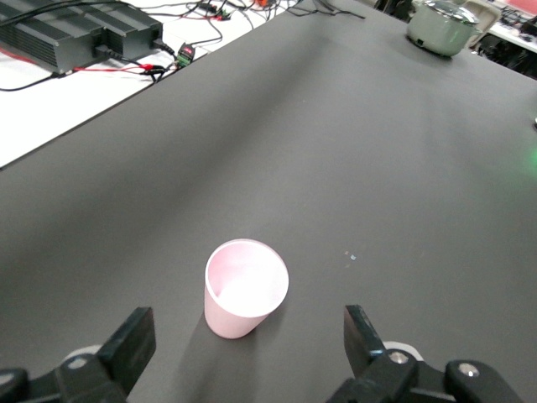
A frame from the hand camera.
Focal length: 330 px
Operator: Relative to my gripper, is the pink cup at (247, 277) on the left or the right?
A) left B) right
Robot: A) left
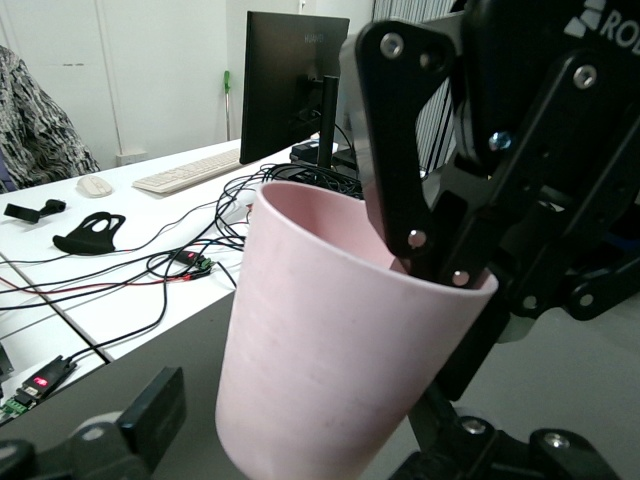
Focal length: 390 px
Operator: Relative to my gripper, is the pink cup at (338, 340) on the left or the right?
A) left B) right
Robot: B) right
